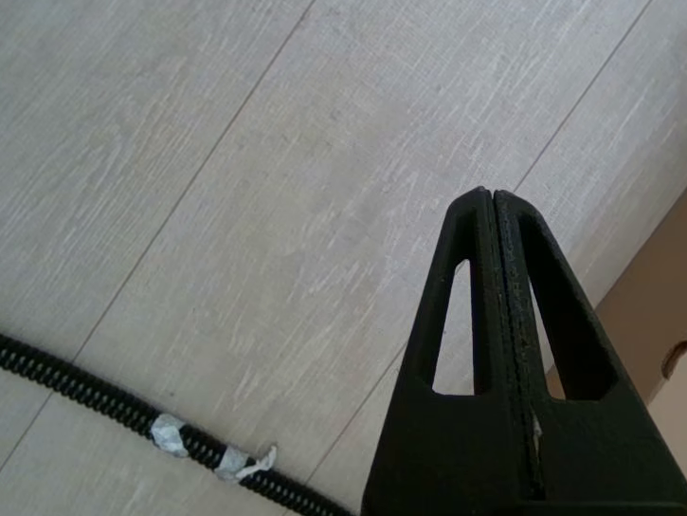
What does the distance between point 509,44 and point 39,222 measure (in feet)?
1.19

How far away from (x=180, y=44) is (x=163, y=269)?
0.16 meters

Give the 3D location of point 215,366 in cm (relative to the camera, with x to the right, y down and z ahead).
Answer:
(-9.5, 8.2, 49.6)

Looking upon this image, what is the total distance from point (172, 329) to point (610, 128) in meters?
0.37

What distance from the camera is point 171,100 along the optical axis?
45.2 centimetres

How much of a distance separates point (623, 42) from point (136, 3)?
35.4cm

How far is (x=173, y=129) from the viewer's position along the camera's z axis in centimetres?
45.6

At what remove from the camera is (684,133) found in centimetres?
46.3

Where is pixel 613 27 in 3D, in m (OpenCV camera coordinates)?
(0.207, -0.177, 0.444)

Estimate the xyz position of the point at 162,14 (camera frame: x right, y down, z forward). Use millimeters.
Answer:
(-121, -167, 439)

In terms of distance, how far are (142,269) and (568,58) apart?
35.5 cm

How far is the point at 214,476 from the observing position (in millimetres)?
515

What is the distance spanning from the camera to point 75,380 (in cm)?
47.8

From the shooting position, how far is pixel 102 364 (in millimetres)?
493

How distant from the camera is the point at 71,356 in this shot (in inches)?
19.30

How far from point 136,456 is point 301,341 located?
153 mm

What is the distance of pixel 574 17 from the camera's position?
44.3 cm

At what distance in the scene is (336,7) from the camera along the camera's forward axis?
0.44m
